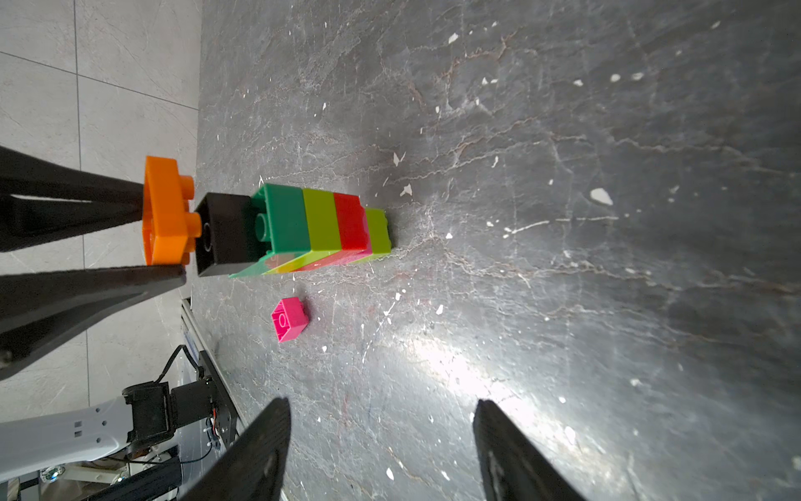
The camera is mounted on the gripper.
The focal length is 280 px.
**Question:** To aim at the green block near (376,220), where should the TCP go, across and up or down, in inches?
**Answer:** 0.3 to the left; 0.7 up

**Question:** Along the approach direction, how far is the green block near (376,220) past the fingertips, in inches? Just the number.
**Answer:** 4.8

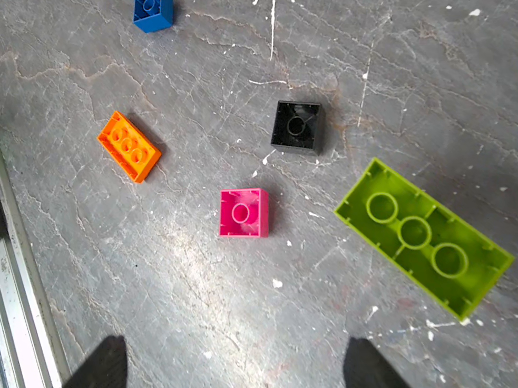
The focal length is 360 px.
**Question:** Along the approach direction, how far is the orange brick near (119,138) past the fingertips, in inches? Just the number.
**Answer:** 9.2

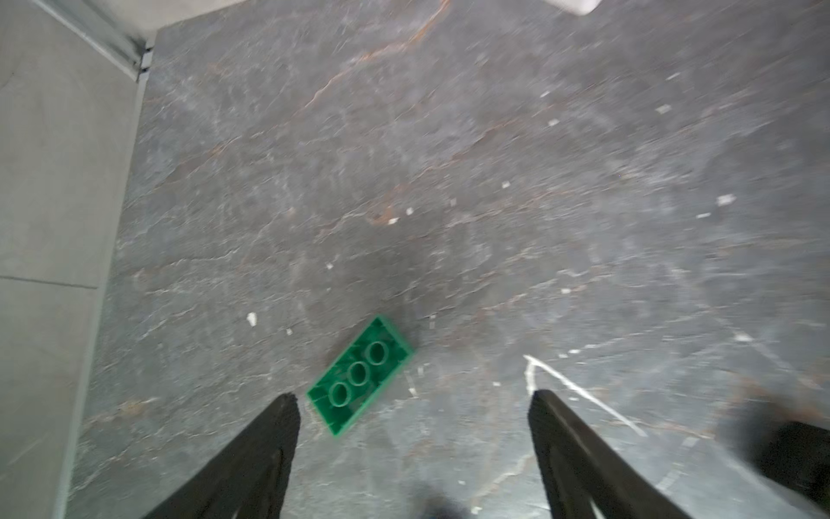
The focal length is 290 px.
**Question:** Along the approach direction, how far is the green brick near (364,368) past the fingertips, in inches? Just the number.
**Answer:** 2.6

